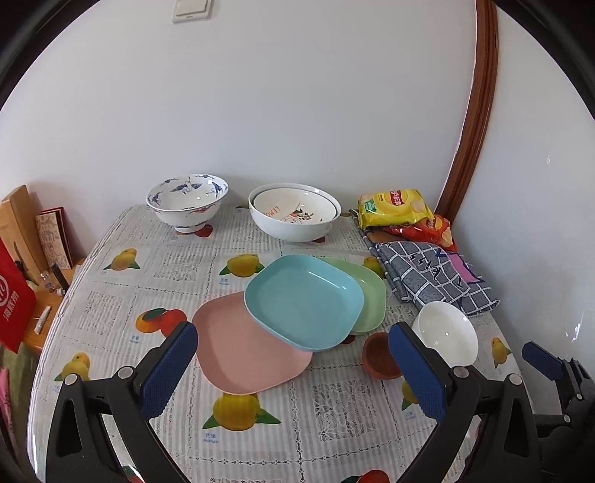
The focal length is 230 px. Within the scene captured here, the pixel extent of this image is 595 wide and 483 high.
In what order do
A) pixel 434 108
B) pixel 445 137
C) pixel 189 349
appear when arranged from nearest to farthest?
1. pixel 189 349
2. pixel 434 108
3. pixel 445 137

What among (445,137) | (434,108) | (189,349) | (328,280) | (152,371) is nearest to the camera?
(152,371)

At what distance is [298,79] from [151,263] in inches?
19.70

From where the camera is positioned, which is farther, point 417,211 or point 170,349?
point 417,211

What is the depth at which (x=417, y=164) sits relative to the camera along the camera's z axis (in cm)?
56.8

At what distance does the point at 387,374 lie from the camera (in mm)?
247

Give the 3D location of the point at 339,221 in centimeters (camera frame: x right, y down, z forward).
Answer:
(11.6, -9.5, 57.0)

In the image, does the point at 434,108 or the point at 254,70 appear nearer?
the point at 254,70

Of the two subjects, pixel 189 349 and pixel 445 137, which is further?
pixel 445 137

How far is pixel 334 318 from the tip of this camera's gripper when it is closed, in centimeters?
17.3

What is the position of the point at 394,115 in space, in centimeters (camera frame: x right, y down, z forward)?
(26.3, -37.7, 47.3)

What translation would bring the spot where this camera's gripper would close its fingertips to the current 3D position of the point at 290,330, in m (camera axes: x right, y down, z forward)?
(-0.003, 0.055, 0.147)

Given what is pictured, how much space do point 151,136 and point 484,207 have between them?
37.02 inches

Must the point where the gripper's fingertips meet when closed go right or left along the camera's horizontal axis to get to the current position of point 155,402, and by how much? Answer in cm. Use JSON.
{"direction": "left", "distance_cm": 5.0}

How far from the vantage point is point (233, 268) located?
38.0 cm

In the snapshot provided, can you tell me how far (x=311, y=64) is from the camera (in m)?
0.38

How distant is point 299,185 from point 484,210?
1.854 feet

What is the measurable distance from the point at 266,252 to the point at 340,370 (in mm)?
251

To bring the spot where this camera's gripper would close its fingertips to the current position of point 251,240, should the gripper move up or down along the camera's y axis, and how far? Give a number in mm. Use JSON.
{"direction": "up", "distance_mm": 71}

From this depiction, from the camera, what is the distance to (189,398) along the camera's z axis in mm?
214

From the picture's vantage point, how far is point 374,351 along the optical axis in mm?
281

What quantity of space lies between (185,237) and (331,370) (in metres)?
0.37

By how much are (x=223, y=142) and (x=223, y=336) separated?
43.4 cm

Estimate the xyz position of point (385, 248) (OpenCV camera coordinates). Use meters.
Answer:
(0.181, -0.020, 0.428)

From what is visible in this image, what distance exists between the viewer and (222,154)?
0.49 metres

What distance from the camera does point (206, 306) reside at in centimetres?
29.1

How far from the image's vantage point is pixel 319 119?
1.553 ft
